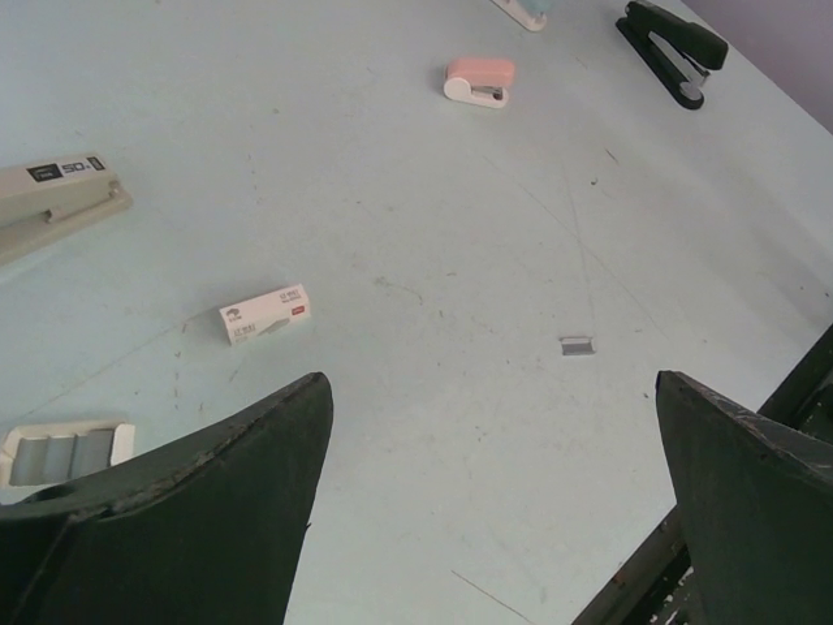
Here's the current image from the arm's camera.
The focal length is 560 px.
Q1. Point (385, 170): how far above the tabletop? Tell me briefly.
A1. Measured up from the tabletop, point (385, 170) is at 0 millimeters.

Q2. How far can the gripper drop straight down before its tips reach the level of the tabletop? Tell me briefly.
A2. The fingertips are 240 millimeters off the tabletop.

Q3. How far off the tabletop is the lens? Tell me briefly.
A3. The lens's height over the tabletop is 375 millimeters.

